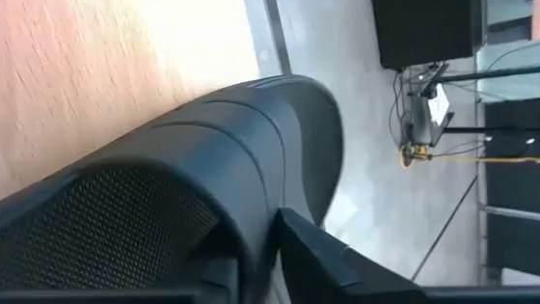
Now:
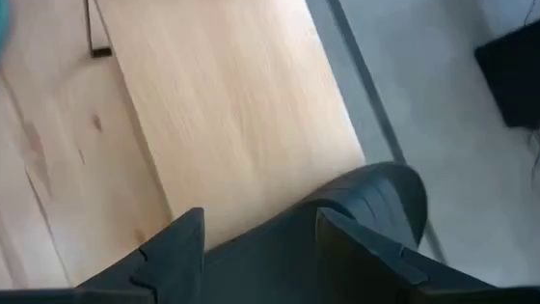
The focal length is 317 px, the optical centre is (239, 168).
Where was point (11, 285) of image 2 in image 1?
out of view
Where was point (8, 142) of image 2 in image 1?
out of view
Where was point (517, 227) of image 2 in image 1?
[371, 156]
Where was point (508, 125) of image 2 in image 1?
[382, 66]
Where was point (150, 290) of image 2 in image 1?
on the gripper
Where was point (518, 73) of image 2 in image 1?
[399, 16]
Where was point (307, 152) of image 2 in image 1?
[128, 25]
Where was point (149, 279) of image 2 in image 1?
on the gripper
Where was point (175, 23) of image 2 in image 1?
out of view
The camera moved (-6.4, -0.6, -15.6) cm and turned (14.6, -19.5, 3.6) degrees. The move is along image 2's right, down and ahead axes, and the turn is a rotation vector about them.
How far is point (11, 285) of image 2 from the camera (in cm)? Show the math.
In image 1: out of view, so can't triangulate
Estimated depth ~ 31.0 cm
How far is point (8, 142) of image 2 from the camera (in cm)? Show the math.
In image 1: out of view, so can't triangulate
Estimated depth ~ 32.8 cm
